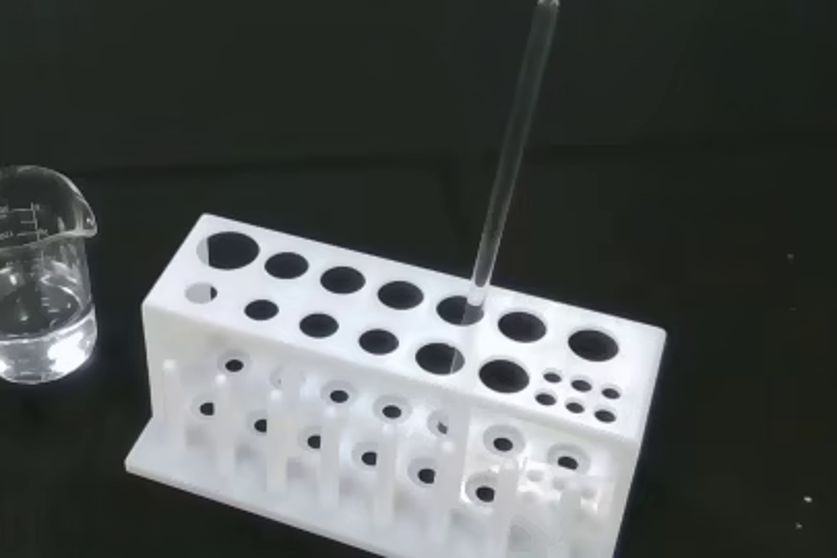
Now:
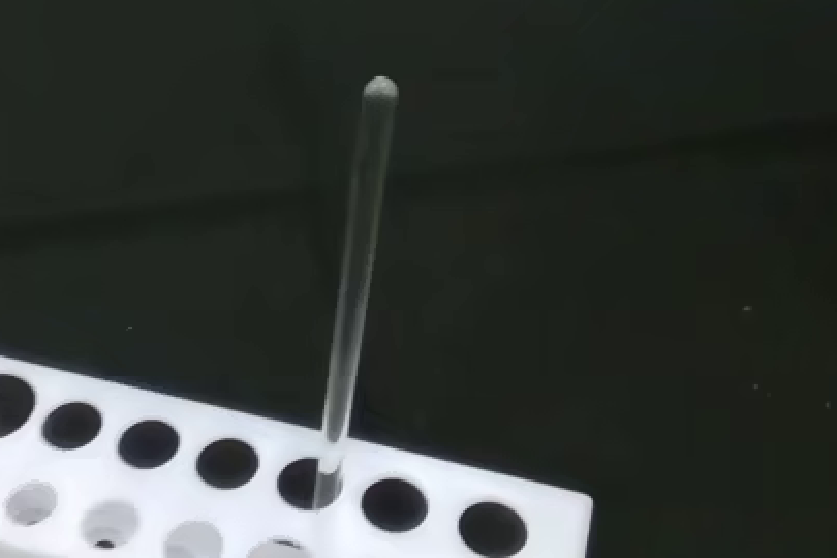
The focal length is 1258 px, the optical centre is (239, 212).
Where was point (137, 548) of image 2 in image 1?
[337, 339]
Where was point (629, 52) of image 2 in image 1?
[705, 70]
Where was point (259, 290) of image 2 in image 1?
[402, 219]
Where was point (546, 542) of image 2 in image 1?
[632, 354]
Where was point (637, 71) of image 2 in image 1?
[711, 84]
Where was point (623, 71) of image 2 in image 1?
[699, 83]
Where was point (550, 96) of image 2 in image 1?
[639, 97]
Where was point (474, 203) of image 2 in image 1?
[575, 170]
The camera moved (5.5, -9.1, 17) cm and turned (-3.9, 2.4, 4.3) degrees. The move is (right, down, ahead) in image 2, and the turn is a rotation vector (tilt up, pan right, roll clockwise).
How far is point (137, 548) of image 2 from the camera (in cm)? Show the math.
In image 1: (337, 339)
Lens distortion: small
Without the rotation = (337, 339) rotated by (3.9, -2.4, -4.3) degrees = (290, 247)
Parallax in y = 247 − 548 = -301 px
Pixels from centre = 247 − 212 = 35 px
Depth = (focal length × move down − pixels from centre × move ahead) / parallax = (1258 × (-9.1) − 35 × 17) / (-301) = (-11447.8 − 595) / (-301) = -12042.8 / (-301) = 40.0 cm
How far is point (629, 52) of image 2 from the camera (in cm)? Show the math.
In image 1: (705, 70)
Lens distortion: small
Without the rotation = (705, 70) rotated by (3.9, -2.4, -4.3) degrees = (636, -47)
Parallax in y = -47 − 52 = -99 px
Pixels from centre = -47 − 212 = -259 px
Depth = (focal length × move down − pixels from centre × move ahead) / parallax = (1258 × (-9.1) − (-259) × 17) / (-99) = (-11447.8 − (-4403)) / (-99) = -7044.8 / (-99) = 71.2 cm
